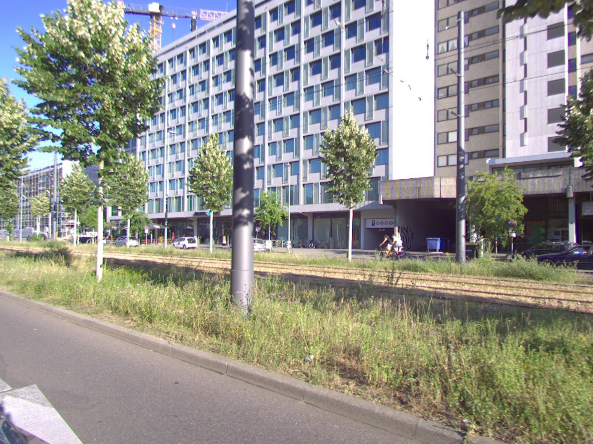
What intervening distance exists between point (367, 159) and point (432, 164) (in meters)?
33.3

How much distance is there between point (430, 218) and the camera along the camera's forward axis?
150 ft

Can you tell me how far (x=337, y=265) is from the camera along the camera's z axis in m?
16.7

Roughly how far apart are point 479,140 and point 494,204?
20.8 m

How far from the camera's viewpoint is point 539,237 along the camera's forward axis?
3554cm

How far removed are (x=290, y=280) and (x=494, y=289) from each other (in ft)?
16.8

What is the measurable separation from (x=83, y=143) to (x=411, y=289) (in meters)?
8.94

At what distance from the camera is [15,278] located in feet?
33.5

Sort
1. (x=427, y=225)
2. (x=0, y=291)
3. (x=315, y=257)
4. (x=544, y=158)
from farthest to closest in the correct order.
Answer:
(x=427, y=225) > (x=544, y=158) > (x=315, y=257) > (x=0, y=291)

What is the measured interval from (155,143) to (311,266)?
188ft

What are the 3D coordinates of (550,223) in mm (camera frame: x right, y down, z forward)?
(25005, 144, 37914)

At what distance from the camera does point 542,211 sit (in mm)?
35517

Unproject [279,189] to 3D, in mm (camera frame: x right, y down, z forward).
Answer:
(-2100, -4005, 48186)

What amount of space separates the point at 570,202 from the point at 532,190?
740 centimetres

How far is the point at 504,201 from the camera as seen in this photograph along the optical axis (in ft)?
88.1

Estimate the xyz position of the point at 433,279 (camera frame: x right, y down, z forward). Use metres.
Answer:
(4.13, 1.69, 11.58)

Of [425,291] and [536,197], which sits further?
[536,197]

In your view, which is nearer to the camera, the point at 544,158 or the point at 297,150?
the point at 544,158

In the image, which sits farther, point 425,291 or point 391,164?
point 391,164

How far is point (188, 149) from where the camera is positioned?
60.2m

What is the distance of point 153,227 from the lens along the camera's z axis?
63823 millimetres

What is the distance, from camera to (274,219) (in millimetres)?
39395

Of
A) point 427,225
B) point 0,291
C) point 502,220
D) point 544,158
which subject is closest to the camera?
point 0,291
